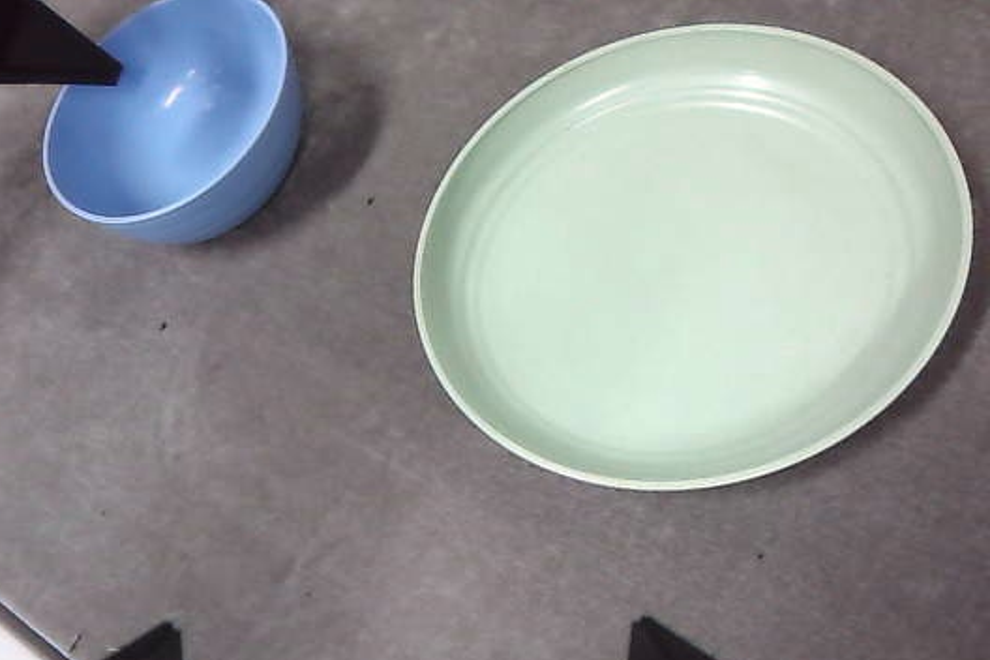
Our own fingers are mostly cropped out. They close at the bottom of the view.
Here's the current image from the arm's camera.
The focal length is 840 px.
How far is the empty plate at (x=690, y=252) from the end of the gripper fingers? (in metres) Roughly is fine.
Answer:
Approximately 0.27 meters.
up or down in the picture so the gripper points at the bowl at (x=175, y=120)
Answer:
Up.
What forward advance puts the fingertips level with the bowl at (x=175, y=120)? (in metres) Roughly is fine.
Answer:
Approximately 0.40 meters.
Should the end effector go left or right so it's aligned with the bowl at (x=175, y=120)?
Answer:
Left.
